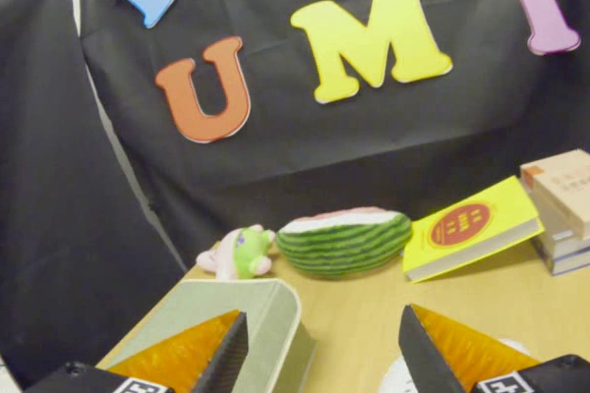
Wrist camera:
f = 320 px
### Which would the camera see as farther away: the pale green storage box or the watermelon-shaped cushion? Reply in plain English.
Comparing the watermelon-shaped cushion and the pale green storage box, the more distant object is the watermelon-shaped cushion.

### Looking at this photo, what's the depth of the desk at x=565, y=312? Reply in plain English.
The z-distance from the camera to the desk is 33.9 centimeters.

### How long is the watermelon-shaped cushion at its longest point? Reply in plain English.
From one end to the other, the watermelon-shaped cushion is roughly 27.5 centimeters.

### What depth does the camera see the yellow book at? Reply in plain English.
The yellow book appears at a camera distance of 54.6 centimeters.

